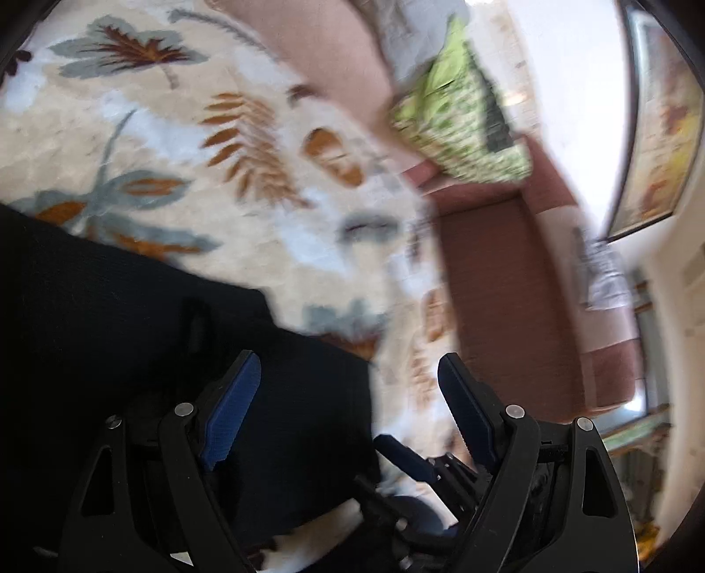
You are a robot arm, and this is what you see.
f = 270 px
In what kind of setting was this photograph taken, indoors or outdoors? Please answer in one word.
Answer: Indoors
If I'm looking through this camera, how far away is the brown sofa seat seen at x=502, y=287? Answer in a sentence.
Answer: Its depth is about 0.684 meters.
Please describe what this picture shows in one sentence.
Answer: The picture shows a tilted view of a room in which black fabric lies on a pale cloth printed with leaves, with a brown and pink sofa and a framed picture in the background and dark gripper fingers with blue pads in the foreground.
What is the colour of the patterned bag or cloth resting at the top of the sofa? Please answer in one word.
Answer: Green
